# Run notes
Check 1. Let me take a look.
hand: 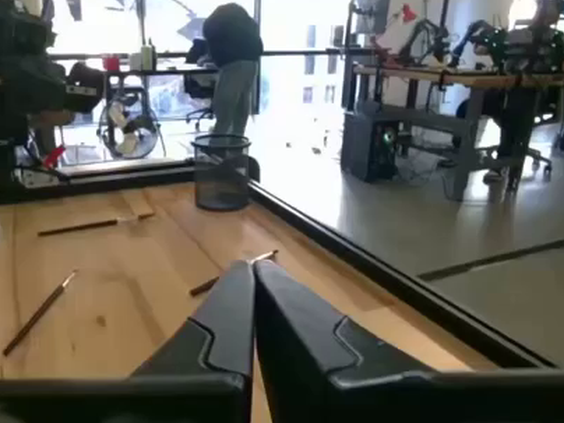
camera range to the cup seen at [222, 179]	26 inches
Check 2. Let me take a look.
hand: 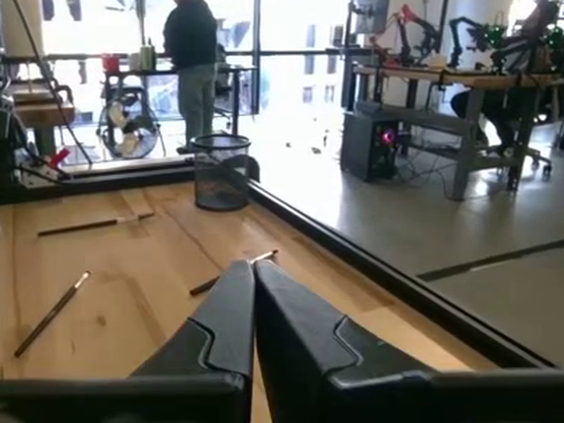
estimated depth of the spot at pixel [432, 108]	153 inches
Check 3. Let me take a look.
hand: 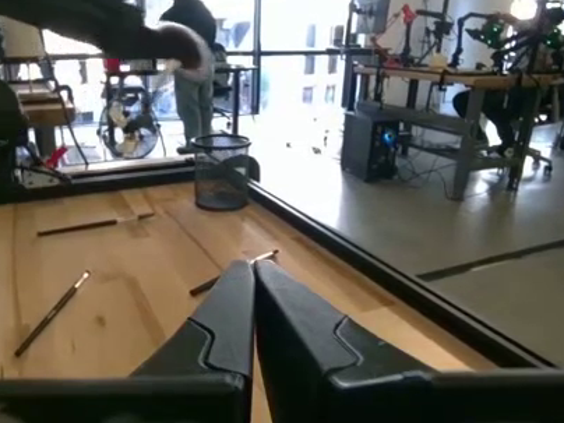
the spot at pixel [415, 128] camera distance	155 inches
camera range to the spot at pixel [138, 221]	24 inches
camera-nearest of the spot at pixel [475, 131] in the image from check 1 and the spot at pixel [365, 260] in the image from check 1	the spot at pixel [365, 260] in the image from check 1
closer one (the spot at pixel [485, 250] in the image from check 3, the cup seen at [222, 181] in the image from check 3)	the cup seen at [222, 181] in the image from check 3
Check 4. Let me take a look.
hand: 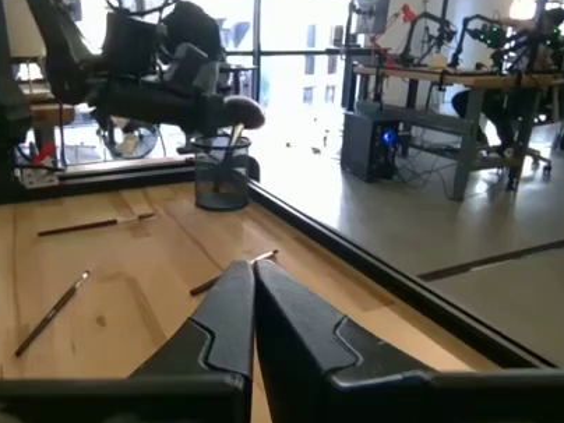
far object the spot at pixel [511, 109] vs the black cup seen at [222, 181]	the spot at pixel [511, 109]
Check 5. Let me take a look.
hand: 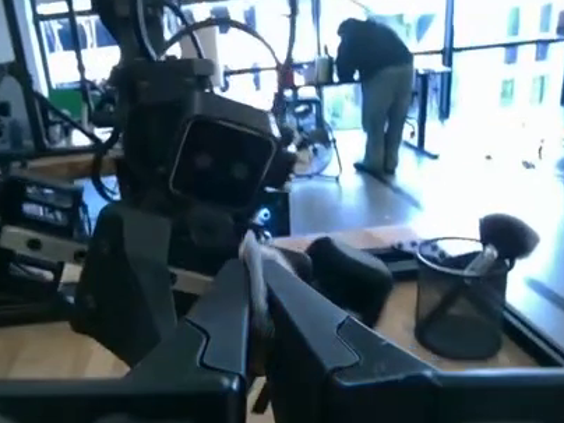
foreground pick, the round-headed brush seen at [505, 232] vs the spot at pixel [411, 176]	the round-headed brush seen at [505, 232]
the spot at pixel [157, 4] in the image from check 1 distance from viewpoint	164 inches
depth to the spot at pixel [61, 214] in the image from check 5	8 inches
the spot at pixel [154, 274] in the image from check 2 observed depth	19 inches
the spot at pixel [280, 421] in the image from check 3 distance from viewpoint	3 inches
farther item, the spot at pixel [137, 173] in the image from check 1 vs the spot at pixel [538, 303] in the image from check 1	the spot at pixel [538, 303] in the image from check 1
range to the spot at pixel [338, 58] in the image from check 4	186 inches
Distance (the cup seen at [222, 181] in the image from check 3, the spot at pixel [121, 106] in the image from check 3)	140 inches
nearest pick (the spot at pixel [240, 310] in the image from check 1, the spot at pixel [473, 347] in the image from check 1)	the spot at pixel [240, 310] in the image from check 1
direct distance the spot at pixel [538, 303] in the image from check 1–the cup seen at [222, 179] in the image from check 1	75 inches
